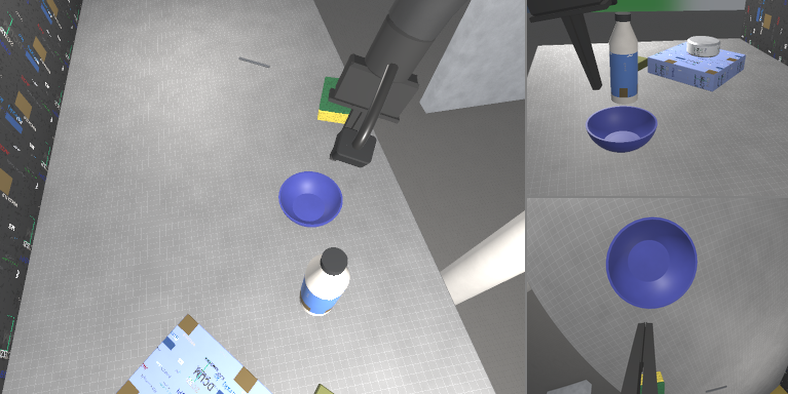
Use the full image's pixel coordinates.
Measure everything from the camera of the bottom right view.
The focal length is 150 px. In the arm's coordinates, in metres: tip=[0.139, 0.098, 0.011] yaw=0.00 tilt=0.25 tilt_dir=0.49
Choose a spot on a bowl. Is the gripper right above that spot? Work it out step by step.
Bowl: at (651, 263)
Spot straight below the gripper: (634, 289)
Gap right in the image ≈ 0.026 m
Gap up in the image ≈ 0.033 m
Image right, in the arm's axes = (cos(yaw), sin(yaw)) = (cos(0.00), sin(0.00)) = (1.000, 0.000)
Image up, in the arm's axes = (-sin(yaw), cos(yaw)) = (0.000, 1.000)
Move = gap right × image right + gap up × image up = 0.026 × (1.000, 0.000) + 0.033 × (0.000, 1.000) = (0.026, 0.033) m
Target = tip + move = (0.139, 0.098) + (0.026, 0.033) = (0.165, 0.131) m
Length of the move = √(0.026² + 0.033²) = 0.042 m
Lined up (within 0.02 m)? 0.042 ≥ 0.02, so no
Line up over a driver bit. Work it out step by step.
Driver bit: at (715, 389)
Spot straight below the gripper: (634, 289)
Gap right in the image ≈ 0.216 m
Gap up in the image ≈ -0.346 m
Image right, in the arm's axes = (cos(yaw), sin(yaw)) = (cos(0.00), sin(0.00)) = (1.000, 0.000)
Image up, in the arm's axes = (-sin(yaw), cos(yaw)) = (0.000, 1.000)
Move = gap right × image right + gap up × image up = 0.216 × (1.000, 0.000) + (-0.346) × (0.000, 1.000) = (0.216, -0.346) m
Target = tip + move = (0.139, 0.098) + (0.216, -0.346) = (0.355, -0.248) m
Length of the move = √(0.216² + (-0.346)²) = 0.408 m
Already lined up (within 0.02 m)? 0.408 ≥ 0.02, so no
